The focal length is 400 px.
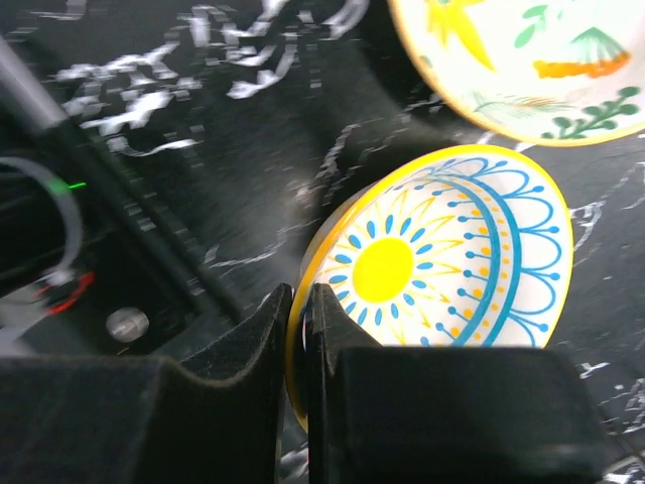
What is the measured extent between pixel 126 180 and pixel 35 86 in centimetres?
6.2

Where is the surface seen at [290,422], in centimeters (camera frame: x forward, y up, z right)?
(25.1, -11.3, -2.1)

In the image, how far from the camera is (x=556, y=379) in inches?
1.29

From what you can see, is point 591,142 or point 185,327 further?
point 185,327

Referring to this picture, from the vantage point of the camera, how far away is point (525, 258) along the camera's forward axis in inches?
6.20

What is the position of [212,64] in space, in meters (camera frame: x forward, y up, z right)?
(0.187, 0.086, -0.053)

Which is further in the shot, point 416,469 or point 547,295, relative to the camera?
point 547,295

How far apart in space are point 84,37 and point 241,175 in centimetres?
9.8

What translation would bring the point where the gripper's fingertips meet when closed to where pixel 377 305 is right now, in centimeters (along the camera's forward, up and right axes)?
(3.5, -1.1, 3.3)

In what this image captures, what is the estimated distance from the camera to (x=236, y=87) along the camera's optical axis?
0.621 ft

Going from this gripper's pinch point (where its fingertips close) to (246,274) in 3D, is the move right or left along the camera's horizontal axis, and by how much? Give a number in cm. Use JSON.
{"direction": "left", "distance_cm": 3.4}

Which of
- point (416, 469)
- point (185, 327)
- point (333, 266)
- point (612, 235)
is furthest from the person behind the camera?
point (185, 327)

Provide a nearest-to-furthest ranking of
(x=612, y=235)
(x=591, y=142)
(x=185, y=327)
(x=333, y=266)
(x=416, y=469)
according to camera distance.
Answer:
1. (x=416, y=469)
2. (x=591, y=142)
3. (x=333, y=266)
4. (x=612, y=235)
5. (x=185, y=327)

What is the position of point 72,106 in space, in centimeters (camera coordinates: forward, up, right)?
(19.8, 7.1, -12.7)

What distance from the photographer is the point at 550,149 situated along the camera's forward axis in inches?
7.30

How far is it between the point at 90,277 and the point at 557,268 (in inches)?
9.27

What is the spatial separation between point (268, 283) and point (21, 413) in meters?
0.189

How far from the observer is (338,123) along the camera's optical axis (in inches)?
7.49

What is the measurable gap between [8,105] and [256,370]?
8.62 inches

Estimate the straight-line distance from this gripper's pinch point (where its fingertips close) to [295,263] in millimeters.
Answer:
65

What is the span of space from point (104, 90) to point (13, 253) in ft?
0.289

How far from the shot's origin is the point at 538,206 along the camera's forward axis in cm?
14.6

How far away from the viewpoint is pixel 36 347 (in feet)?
0.809

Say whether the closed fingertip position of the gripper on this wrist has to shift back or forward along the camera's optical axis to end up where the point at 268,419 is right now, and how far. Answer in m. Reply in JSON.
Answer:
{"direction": "back", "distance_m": 0.068}

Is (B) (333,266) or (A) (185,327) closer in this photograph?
(B) (333,266)

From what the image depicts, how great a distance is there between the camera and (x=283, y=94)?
0.188 meters

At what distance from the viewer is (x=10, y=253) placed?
0.169 m
